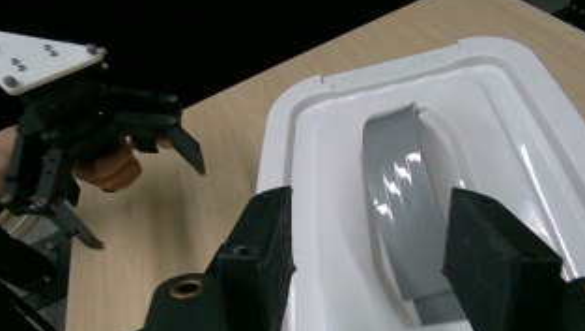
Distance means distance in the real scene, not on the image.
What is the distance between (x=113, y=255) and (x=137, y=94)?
0.569 feet

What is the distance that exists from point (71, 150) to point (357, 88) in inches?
8.90

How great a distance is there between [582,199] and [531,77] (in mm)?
82

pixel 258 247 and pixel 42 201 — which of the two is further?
pixel 42 201

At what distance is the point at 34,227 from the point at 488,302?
193.5 centimetres

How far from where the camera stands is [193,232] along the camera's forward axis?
0.41 m

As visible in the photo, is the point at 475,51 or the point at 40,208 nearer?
the point at 475,51

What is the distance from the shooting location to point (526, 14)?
475 mm

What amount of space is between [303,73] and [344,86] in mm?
272

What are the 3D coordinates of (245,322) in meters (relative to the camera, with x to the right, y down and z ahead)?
(-0.008, 0.029, 0.074)

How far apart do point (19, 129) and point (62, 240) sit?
1.38 m

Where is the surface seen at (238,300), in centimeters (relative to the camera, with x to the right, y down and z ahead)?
(-1.0, 2.4, 7.3)

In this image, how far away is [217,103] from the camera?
55.4cm

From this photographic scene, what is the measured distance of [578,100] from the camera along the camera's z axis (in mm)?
361

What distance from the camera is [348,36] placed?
56.4 centimetres

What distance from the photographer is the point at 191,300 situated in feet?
0.22

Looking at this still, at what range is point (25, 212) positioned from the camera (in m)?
0.31

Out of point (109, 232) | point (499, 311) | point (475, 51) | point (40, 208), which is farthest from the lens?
point (109, 232)

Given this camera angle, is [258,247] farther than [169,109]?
No

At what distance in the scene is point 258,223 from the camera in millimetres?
85

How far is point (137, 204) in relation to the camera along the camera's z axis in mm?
467

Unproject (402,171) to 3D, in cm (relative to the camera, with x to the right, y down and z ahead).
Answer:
(4.9, 0.2, 17.5)

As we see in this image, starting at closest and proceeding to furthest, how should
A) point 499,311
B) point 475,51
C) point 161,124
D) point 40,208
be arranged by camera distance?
point 499,311 < point 475,51 < point 40,208 < point 161,124
